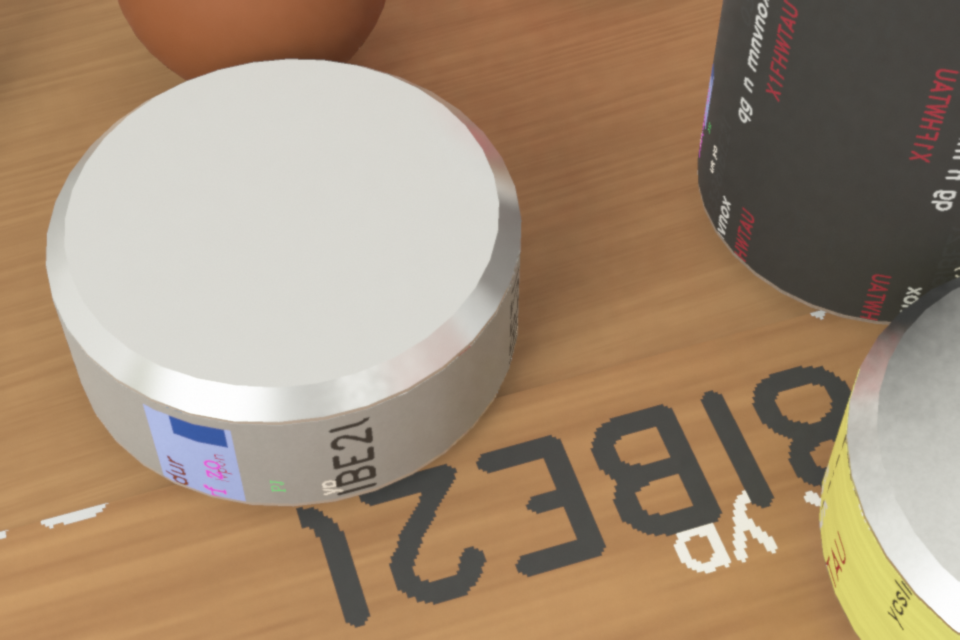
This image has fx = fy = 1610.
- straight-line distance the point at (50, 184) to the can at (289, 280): 9 cm
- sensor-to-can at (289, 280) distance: 28 cm
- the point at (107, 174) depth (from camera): 29 cm
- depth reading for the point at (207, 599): 28 cm
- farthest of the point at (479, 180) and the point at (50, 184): The point at (50, 184)
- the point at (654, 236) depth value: 33 cm
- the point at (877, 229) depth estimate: 29 cm
